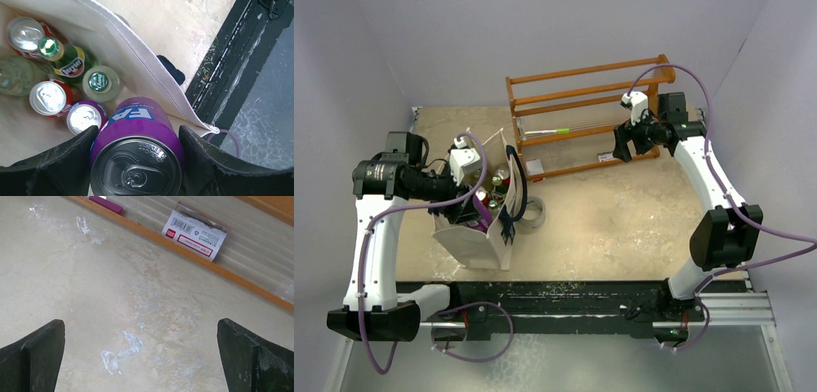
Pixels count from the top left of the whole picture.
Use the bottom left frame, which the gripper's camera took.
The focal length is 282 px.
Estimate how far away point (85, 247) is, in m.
0.355
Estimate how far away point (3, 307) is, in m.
0.363
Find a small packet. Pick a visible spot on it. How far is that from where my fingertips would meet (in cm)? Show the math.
Where the fingertips would meet: pixel (140, 324), depth ~ 15.0 cm
Small packet: pixel (195, 237), depth ~ 32.6 cm
Forward = object depth - fingertip depth = 32.6 - 15.0 = 17.6 cm
Right of the fingertips ~ 6.2 cm
Down from the fingertips ~ -8.2 cm
Distance = sqrt(forward**2 + right**2 + down**2) = sqrt(17.6**2 + 6.2**2 + (-8.2)**2) = 20.4 cm
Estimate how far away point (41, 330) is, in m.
0.128
